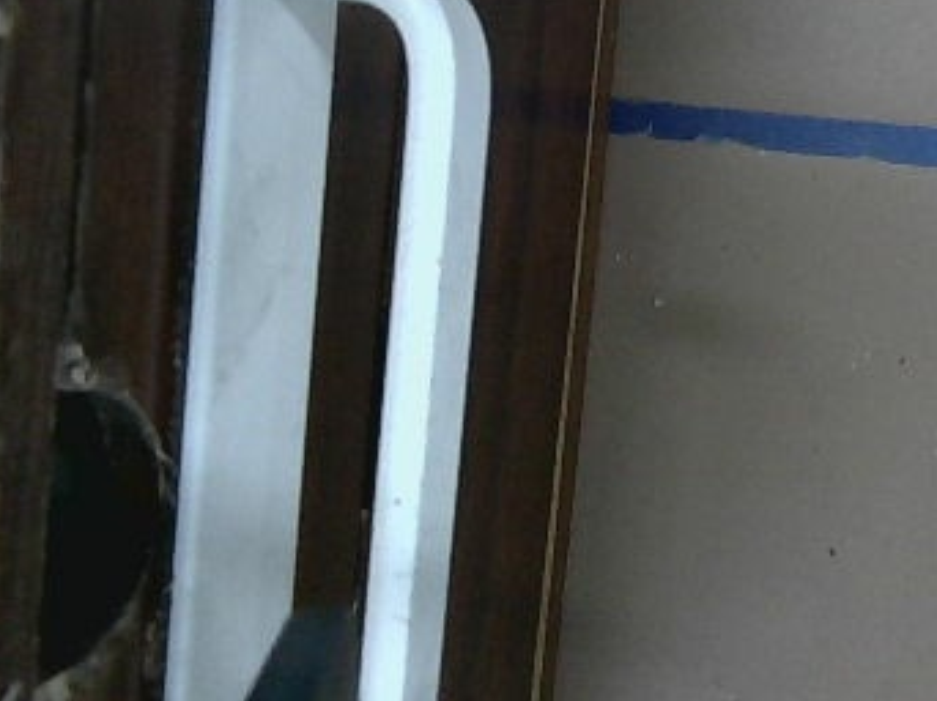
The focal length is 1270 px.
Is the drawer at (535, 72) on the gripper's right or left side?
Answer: left
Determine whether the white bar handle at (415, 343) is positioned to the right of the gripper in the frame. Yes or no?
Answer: no
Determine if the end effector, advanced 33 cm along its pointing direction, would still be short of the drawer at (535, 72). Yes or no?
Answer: no
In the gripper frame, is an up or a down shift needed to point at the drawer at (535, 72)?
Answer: up
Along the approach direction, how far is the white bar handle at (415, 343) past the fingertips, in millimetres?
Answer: 27
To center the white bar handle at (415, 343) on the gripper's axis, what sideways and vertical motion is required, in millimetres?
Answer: left by 38, up by 33
